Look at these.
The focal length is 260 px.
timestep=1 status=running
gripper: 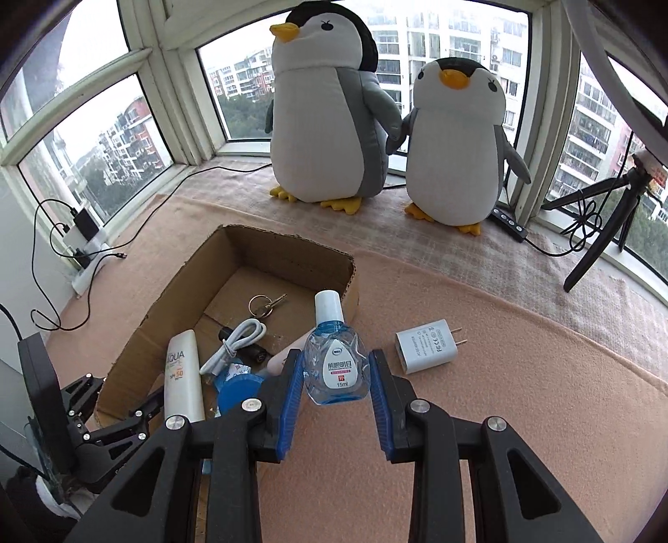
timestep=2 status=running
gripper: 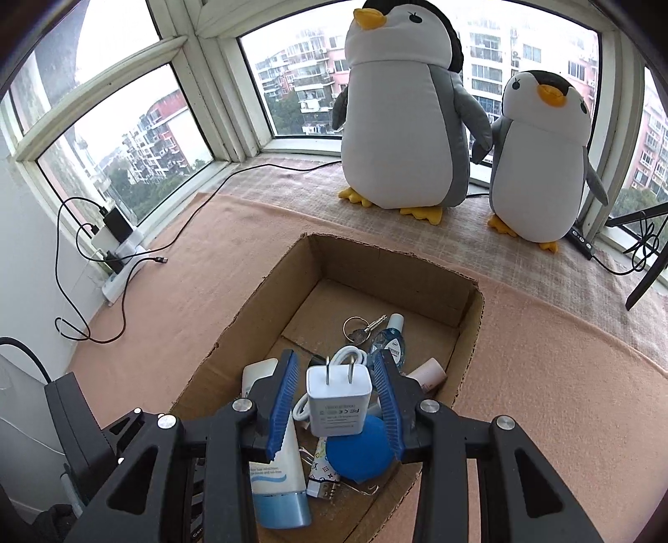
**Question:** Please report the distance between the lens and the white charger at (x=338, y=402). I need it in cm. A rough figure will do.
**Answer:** About 11 cm

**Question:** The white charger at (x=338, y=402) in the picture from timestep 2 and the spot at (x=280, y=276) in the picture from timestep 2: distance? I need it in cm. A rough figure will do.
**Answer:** About 14 cm

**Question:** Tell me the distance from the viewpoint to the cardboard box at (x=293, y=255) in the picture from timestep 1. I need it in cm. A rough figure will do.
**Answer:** About 24 cm

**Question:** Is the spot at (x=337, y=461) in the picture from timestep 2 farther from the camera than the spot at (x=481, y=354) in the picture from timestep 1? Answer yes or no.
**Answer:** No

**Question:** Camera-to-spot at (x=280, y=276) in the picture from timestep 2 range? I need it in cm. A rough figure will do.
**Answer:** About 22 cm

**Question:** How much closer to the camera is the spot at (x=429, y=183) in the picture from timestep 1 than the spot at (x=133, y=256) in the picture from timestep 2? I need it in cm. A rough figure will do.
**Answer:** 10 cm

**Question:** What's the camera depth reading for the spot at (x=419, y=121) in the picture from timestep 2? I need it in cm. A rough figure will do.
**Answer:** About 22 cm

